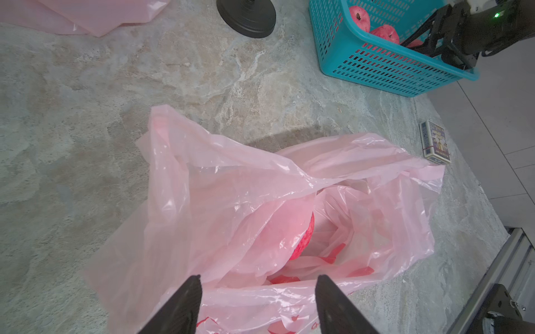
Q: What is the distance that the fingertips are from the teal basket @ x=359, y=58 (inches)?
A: 14.9 inches.
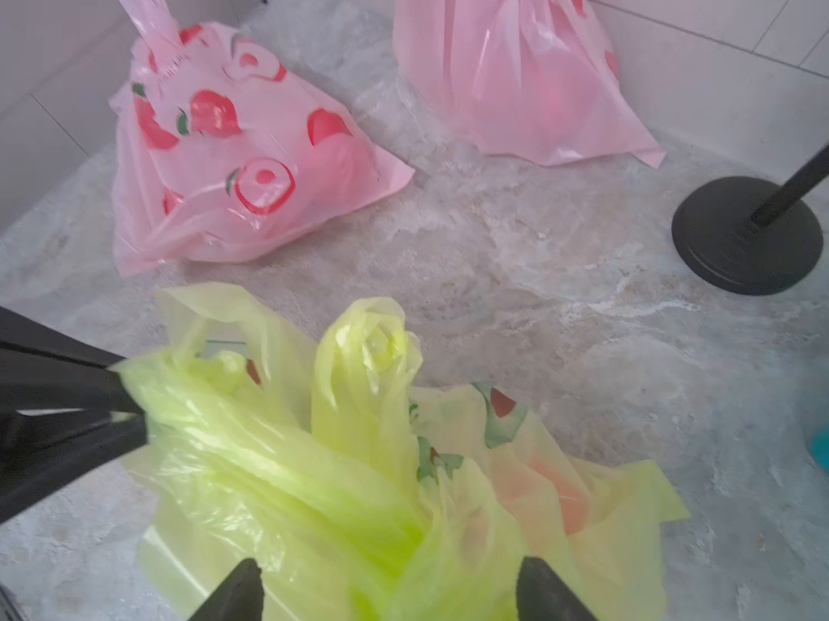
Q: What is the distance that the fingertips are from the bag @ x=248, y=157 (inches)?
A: 13.7 inches.
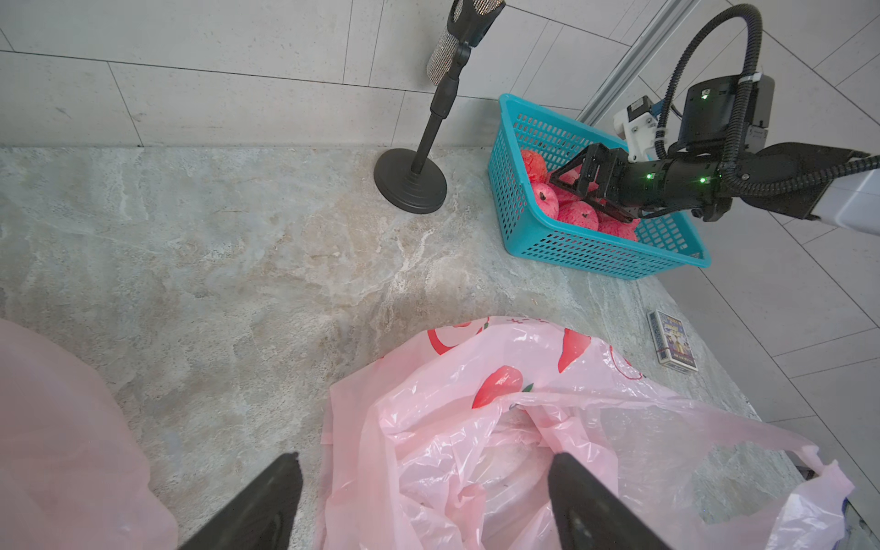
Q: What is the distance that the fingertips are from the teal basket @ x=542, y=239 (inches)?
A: 14.6 inches.
